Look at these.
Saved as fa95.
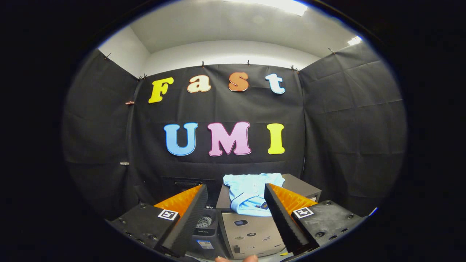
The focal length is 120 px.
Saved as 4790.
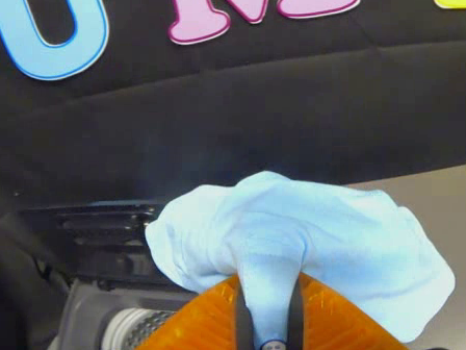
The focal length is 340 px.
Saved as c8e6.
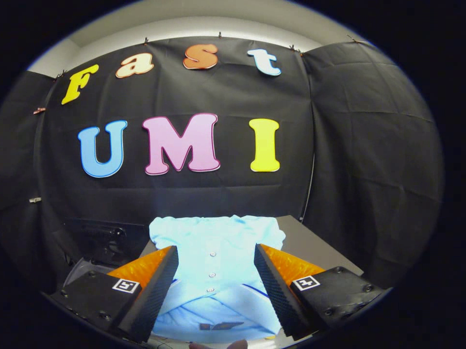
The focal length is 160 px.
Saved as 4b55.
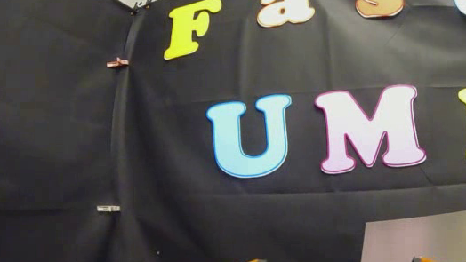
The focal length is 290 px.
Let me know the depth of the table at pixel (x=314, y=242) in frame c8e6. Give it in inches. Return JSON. {"estimate_in": 10.5}
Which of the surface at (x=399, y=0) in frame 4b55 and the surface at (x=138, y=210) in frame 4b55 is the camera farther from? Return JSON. {"estimate": "surface at (x=138, y=210) in frame 4b55"}
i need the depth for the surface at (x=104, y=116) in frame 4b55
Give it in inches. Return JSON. {"estimate_in": 50.2}
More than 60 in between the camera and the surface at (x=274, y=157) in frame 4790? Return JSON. {"estimate": false}
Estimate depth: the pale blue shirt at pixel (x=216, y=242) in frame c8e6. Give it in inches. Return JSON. {"estimate_in": 10.2}
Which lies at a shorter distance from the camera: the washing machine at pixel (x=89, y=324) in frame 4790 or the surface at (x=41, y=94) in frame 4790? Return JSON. {"estimate": "washing machine at pixel (x=89, y=324) in frame 4790"}
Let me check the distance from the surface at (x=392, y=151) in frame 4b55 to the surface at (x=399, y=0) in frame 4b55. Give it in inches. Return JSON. {"estimate_in": 28.0}
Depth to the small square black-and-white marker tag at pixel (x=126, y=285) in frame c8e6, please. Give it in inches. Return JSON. {"estimate_in": 2.0}
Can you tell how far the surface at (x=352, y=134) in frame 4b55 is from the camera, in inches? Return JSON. {"estimate_in": 34.9}
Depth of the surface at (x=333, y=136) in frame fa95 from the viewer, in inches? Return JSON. {"estimate_in": 27.6}
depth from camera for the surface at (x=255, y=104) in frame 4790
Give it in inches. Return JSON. {"estimate_in": 26.0}
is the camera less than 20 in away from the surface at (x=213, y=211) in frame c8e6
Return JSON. {"estimate": false}
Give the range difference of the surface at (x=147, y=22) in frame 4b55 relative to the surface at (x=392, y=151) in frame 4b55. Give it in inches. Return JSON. {"estimate_in": 25.0}
